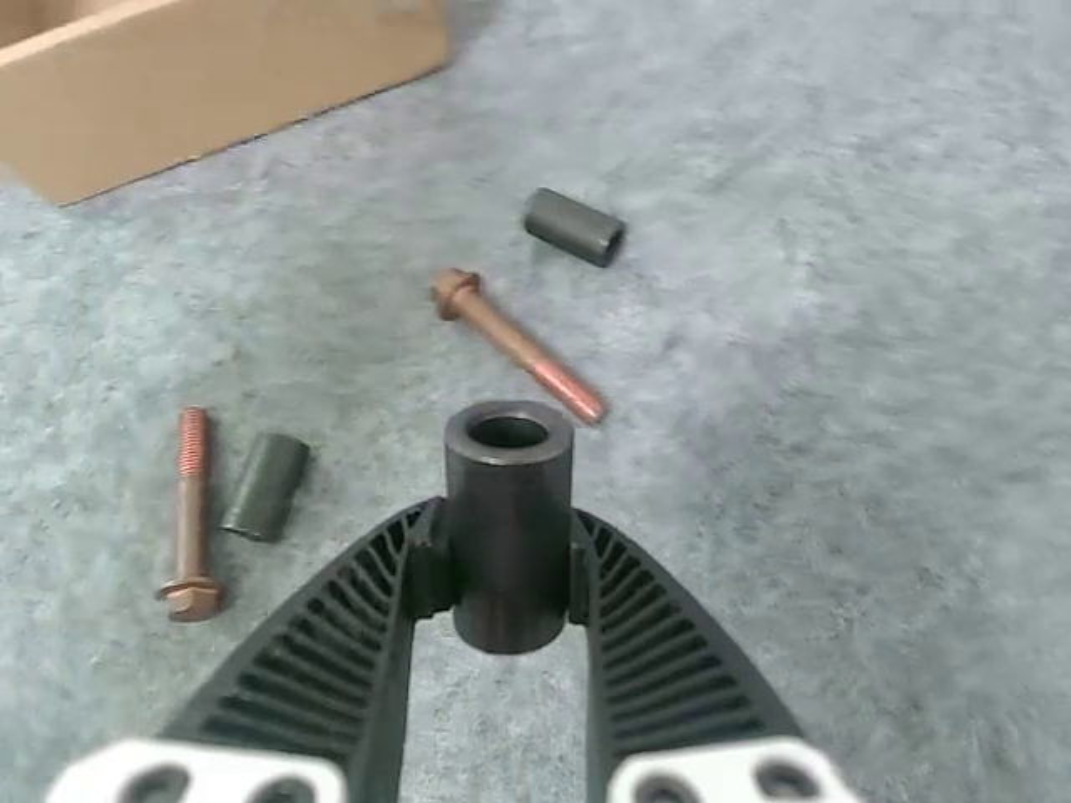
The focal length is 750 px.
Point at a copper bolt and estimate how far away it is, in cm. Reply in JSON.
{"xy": [456, 291], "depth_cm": 26.3}
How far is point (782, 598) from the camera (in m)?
0.221
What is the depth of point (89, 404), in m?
0.284
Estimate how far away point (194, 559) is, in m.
0.241
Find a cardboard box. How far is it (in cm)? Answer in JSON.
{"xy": [121, 91], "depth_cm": 28.5}
